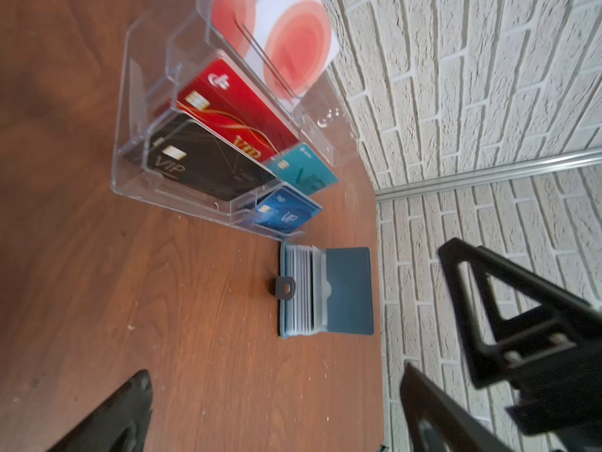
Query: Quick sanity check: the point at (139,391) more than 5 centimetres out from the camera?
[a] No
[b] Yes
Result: b
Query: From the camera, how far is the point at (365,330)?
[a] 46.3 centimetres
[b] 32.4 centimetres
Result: b
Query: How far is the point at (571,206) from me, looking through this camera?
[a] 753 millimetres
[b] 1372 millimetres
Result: a
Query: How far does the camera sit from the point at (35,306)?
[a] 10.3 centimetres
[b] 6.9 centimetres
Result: a
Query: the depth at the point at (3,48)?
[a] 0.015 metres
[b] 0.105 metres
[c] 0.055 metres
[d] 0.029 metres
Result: b
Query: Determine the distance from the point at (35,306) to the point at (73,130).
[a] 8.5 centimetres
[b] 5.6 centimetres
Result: a
